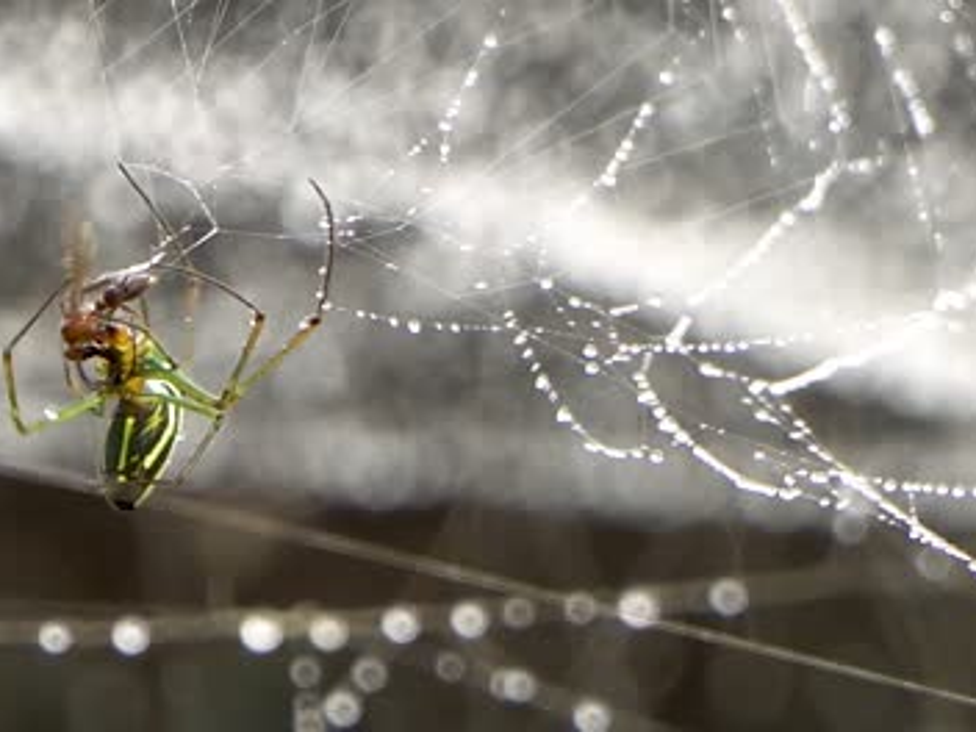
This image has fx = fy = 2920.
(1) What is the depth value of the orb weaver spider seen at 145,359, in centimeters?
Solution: 12 cm.
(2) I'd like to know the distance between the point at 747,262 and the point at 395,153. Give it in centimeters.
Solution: 2 cm.
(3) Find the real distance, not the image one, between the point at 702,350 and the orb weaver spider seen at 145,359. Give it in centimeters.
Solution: 3 cm.
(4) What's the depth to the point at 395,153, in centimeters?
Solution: 12 cm.
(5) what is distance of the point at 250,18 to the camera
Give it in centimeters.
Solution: 12 cm.
